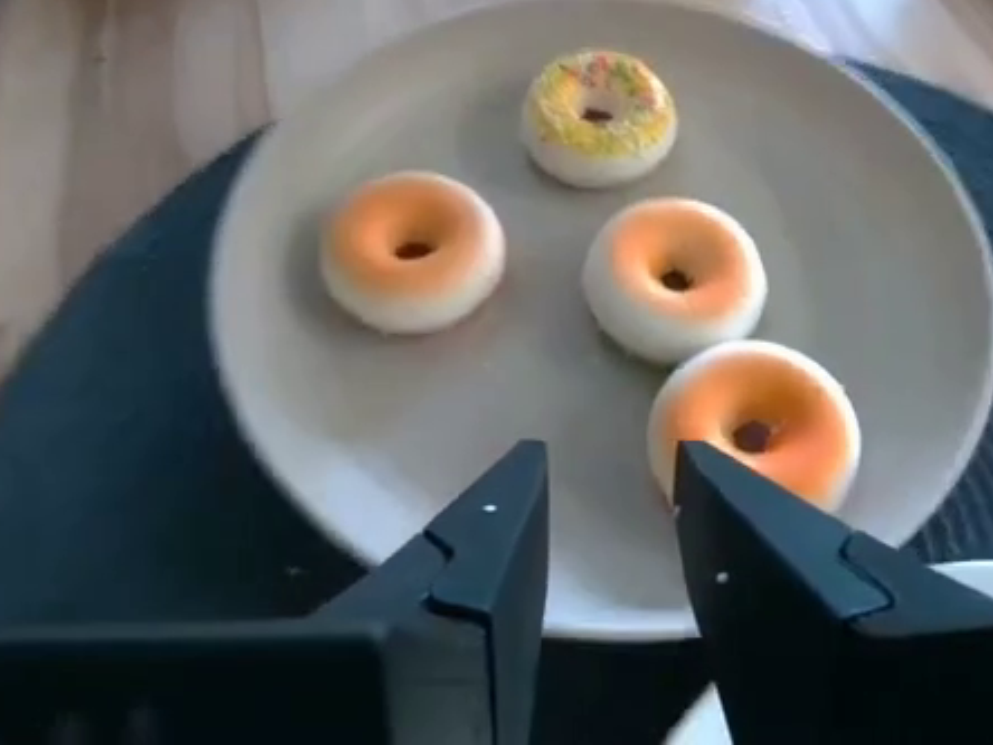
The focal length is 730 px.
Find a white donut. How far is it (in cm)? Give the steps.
Location: (598, 110)
Endpoints: (522, 118), (676, 118)
Apparent span = 676 - 522 = 154 px
Real span ≈ 4.7 cm
Depth = focal length · real span / apparent span = 730 · 4.7 / 154 = 22.3 cm
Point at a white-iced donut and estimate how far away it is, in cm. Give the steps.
Location: (414, 242)
Endpoints: (323, 252), (504, 252)
Apparent span = 504 - 323 = 181 px
Real span ≈ 4.8 cm
Depth = focal length · real span / apparent span = 730 · 4.8 / 181 = 19.4 cm
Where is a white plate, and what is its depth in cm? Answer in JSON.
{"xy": [379, 417], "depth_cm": 17.9}
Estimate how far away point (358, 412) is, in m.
0.178
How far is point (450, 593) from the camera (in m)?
0.062
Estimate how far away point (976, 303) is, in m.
0.181
